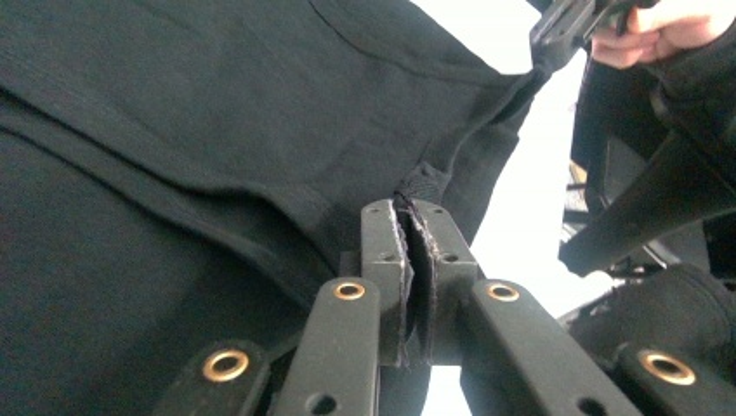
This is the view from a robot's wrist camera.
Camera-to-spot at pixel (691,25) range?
10.3 in
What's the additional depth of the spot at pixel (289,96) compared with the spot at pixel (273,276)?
2.6 in
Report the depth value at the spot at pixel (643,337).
9.5 in
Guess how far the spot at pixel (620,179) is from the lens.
37.0 in
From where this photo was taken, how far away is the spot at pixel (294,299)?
5.5 in
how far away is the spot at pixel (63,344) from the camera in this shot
4.4 in
